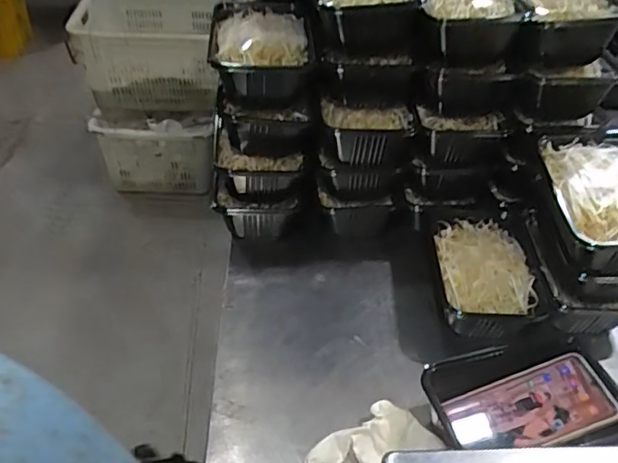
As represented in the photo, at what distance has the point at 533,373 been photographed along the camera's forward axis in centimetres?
57.4

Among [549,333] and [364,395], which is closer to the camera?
[364,395]

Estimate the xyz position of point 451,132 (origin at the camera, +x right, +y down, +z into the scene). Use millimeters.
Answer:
(169, -118, 669)

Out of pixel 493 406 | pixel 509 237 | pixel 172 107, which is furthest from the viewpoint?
pixel 172 107

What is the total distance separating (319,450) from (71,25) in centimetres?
191.2

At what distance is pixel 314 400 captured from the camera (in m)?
0.60

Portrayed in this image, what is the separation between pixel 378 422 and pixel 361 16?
0.41 m

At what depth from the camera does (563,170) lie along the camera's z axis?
61.2 centimetres

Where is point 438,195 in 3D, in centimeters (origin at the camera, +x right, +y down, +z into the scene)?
(17.4, -4.8, 75.9)

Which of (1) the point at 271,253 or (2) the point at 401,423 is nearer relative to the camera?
(2) the point at 401,423

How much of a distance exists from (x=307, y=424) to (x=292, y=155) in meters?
0.33

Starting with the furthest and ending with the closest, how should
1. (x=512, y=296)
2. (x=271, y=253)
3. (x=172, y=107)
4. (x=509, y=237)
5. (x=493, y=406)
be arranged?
(x=172, y=107) → (x=271, y=253) → (x=509, y=237) → (x=512, y=296) → (x=493, y=406)

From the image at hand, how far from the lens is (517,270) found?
0.67 m

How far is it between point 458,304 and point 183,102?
1.64 meters

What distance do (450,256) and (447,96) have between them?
0.19 m

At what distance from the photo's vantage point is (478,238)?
0.70 m

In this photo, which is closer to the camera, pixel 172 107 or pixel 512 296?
pixel 512 296

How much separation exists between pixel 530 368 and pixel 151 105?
1.82m

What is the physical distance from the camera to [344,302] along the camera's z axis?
700mm

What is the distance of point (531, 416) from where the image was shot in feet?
1.79

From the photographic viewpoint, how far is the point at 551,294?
663 mm

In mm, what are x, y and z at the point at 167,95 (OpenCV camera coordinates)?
(-508, -490, 2050)

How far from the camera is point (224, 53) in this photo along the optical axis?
642 millimetres
